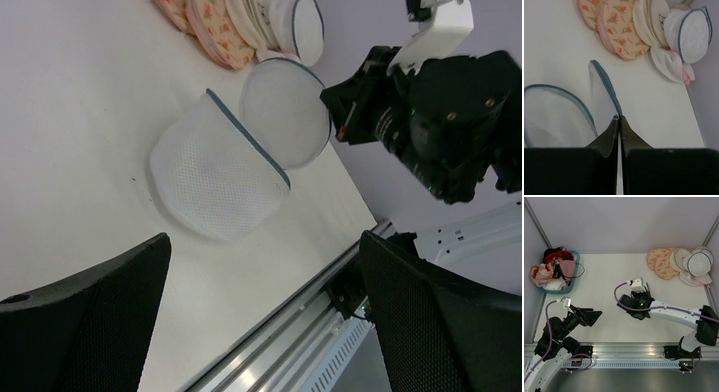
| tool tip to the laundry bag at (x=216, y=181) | 235 millimetres |
